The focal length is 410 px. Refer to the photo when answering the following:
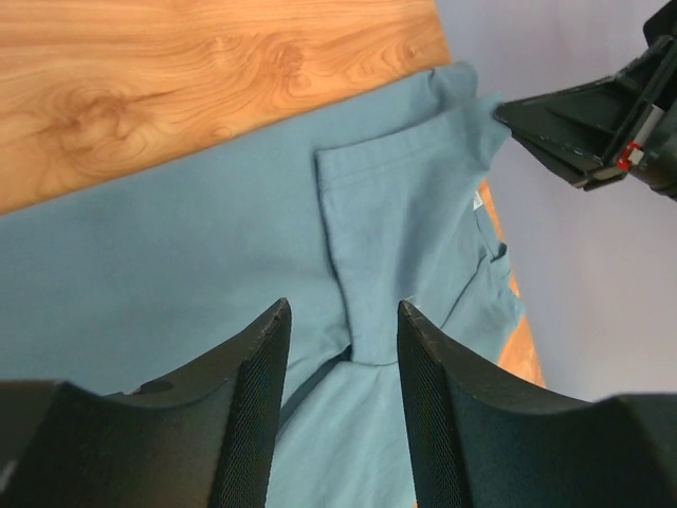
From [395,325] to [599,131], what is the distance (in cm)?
19.5

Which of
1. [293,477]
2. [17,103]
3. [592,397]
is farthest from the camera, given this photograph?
[592,397]

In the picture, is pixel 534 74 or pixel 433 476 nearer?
pixel 433 476

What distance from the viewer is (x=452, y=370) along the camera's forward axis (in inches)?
3.44

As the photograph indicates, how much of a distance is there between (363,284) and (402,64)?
0.644 feet

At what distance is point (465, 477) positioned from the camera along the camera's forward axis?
65mm

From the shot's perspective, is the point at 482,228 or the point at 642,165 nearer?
the point at 642,165

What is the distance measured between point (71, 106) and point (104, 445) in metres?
0.156

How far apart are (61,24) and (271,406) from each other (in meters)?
0.159

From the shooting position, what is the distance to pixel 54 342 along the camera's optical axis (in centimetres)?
13.5

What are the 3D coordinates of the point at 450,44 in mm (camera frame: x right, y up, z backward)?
(115, 233, -451)

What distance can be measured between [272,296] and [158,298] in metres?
0.058

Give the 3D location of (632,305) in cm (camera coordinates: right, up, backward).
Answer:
(34.0, -5.7, -48.5)

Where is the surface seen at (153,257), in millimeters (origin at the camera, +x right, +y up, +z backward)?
(-77, 0, -164)

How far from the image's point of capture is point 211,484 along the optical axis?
0.065m

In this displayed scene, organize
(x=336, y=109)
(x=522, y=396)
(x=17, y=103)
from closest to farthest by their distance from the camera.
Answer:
(x=522, y=396)
(x=17, y=103)
(x=336, y=109)

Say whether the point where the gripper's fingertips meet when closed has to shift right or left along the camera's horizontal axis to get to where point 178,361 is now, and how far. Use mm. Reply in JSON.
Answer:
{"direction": "left", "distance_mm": 67}

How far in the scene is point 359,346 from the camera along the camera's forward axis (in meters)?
0.251

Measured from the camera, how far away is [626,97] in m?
0.281

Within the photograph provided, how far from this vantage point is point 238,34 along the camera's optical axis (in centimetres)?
21.5

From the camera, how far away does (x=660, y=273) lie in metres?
0.452

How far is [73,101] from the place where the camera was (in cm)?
15.3

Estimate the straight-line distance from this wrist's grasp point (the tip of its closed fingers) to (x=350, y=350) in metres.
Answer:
0.106

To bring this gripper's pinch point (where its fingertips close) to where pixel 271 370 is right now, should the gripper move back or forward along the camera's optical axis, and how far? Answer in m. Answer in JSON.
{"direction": "back", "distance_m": 0.039}

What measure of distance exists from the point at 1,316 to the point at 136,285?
4.2cm

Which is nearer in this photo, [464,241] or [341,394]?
[341,394]

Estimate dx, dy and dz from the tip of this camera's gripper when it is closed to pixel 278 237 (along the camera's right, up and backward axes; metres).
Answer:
(-0.034, 0.031, -0.067)
